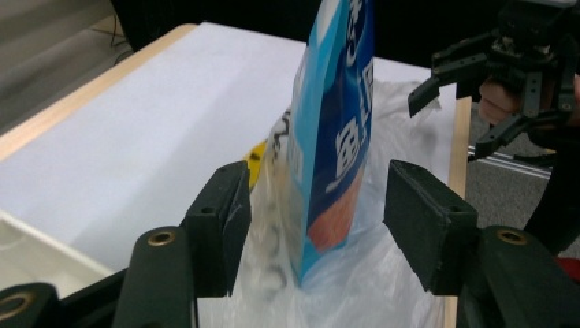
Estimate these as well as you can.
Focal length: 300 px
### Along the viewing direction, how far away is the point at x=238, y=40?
around 56.3 centimetres

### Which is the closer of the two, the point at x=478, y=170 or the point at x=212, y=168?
the point at x=212, y=168

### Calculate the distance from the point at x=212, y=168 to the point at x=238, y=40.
around 31.9 centimetres

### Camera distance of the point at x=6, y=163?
around 35.3 centimetres

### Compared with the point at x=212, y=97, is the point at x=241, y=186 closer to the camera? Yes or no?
yes

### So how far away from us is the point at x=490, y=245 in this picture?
around 6.2 centimetres

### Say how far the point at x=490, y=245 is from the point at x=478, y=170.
around 146.6 centimetres

